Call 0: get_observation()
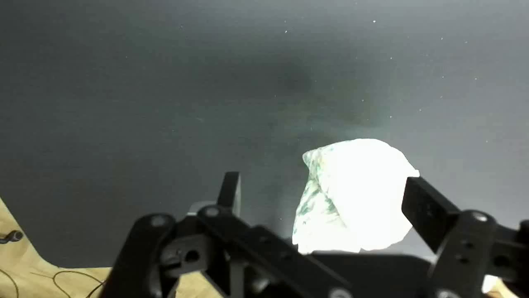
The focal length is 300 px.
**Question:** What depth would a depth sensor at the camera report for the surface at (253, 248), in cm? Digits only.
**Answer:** 8.8

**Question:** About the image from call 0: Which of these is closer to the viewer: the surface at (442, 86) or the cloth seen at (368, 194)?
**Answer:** cloth seen at (368, 194)

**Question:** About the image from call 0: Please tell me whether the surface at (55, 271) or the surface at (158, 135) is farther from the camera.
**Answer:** surface at (55, 271)

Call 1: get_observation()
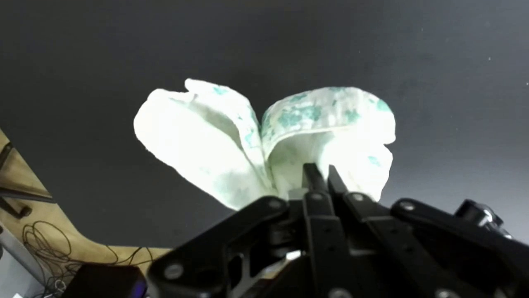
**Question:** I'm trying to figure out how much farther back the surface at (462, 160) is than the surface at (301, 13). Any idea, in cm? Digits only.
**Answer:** 8.6

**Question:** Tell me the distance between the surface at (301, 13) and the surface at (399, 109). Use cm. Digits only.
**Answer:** 16.8

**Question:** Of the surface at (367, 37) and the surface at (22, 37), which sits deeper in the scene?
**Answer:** surface at (22, 37)

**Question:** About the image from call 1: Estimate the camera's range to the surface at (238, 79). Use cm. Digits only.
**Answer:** 38.0

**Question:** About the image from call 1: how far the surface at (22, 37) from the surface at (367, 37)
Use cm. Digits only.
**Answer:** 42.1

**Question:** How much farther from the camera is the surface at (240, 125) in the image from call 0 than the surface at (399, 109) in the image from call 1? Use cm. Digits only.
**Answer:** 12.6

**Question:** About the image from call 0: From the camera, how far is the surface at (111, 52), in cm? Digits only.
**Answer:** 44.3

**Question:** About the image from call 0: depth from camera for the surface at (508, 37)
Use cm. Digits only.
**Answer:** 42.2

